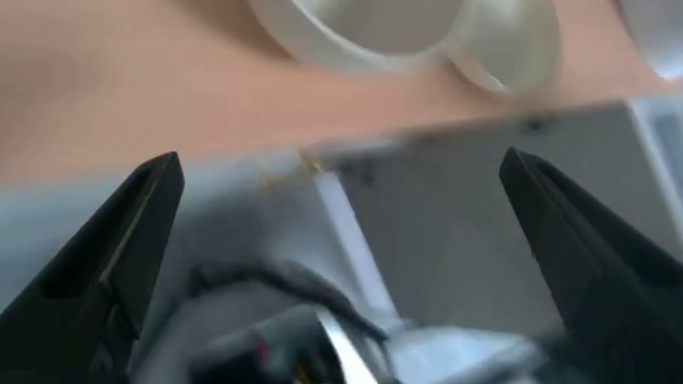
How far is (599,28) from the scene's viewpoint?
483mm

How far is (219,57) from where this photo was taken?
224mm

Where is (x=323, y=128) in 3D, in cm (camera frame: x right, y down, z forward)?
(-1.1, -3.6, 24.9)

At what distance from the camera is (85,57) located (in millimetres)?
188

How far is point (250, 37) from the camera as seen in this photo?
0.238 metres

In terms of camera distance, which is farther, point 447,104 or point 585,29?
point 585,29

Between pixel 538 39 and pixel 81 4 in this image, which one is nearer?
pixel 81 4

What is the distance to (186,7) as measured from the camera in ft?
0.727

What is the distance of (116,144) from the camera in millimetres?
186

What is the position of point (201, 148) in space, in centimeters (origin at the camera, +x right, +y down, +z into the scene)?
(-6.8, -2.1, 20.7)

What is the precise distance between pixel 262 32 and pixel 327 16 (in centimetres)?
5.2

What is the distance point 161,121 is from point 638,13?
22.02 inches

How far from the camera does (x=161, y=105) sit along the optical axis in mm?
201

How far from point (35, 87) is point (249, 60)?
0.338 feet

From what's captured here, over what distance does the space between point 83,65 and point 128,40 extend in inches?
1.00

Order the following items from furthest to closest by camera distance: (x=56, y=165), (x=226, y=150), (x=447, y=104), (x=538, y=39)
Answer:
(x=538, y=39) > (x=447, y=104) > (x=226, y=150) > (x=56, y=165)

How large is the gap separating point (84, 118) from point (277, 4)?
0.102 m

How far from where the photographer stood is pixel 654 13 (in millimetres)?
499

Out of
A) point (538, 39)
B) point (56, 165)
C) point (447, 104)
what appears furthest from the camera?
point (538, 39)

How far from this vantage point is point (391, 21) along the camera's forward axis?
276 mm

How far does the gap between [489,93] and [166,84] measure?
242 millimetres

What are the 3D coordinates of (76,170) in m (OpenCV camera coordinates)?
(-0.111, -0.009, 0.174)
